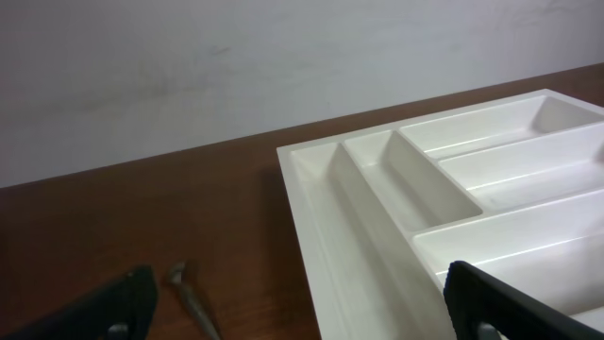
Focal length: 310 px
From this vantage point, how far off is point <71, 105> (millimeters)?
approximately 525 millimeters

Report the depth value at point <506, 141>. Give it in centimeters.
approximately 46.1 centimeters

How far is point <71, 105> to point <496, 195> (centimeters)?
approximately 66.9 centimeters

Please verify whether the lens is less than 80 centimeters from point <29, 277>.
yes

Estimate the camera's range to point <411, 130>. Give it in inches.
approximately 17.5 inches

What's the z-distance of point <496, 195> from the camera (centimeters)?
approximately 36.3 centimeters

